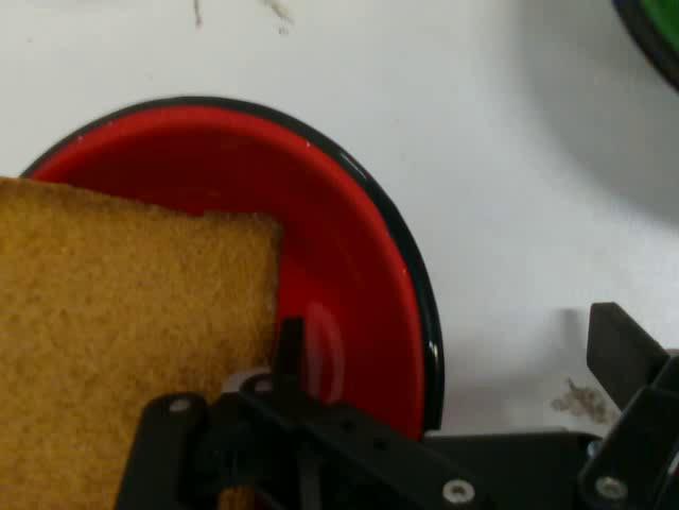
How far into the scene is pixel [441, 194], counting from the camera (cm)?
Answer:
19.8
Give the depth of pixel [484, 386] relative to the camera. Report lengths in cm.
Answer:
18.9
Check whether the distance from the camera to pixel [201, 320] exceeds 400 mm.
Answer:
no
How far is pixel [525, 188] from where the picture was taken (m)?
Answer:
0.193
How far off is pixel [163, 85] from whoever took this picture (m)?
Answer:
0.222
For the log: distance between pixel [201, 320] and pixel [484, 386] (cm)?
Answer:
8.4
